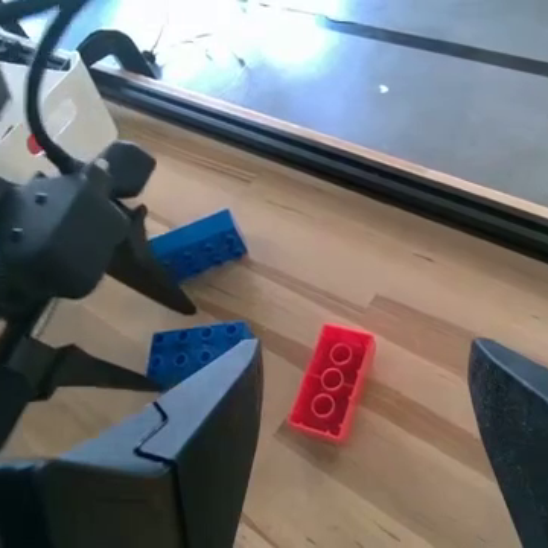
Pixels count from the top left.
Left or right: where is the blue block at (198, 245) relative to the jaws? left
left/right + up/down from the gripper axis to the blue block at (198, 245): left by 0.101 metres; down by 0.047 metres
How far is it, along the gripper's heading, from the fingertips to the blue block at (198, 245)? 0.239 metres
